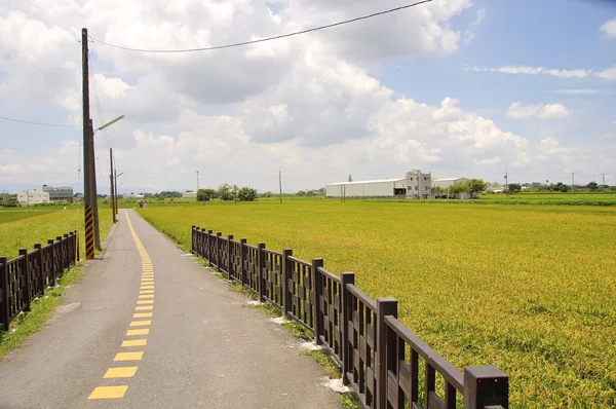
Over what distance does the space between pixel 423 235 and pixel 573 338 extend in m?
21.7

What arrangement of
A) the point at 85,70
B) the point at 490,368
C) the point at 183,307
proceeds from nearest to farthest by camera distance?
the point at 490,368 < the point at 183,307 < the point at 85,70

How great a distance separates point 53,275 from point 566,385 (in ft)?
42.3

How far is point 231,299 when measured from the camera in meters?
11.1

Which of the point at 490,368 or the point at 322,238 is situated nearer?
the point at 490,368

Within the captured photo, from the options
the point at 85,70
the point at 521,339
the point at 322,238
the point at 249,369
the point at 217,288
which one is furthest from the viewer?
the point at 322,238

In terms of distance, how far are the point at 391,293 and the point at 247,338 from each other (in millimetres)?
4899

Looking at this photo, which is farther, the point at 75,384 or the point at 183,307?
the point at 183,307

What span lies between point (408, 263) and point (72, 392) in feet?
43.2

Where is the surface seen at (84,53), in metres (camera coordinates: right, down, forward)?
(-9.98, -6.72, 22.58)

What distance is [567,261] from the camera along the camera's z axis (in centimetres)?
1769

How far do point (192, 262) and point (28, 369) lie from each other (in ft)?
40.5

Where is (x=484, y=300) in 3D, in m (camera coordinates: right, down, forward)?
(3.82, 2.08, 10.97)

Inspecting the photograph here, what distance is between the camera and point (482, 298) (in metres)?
11.2

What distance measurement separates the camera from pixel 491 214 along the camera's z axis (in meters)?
53.9

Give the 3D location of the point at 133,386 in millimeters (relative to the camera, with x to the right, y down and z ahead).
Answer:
(-1985, 2078, 5762)

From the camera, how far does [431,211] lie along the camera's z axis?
63.9 meters

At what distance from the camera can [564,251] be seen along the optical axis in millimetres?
20938

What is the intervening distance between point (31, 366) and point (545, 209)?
65.8m

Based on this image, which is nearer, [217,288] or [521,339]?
[521,339]

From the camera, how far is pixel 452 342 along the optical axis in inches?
301

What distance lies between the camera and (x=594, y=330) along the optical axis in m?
8.39

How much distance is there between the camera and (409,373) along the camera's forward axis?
3.66m
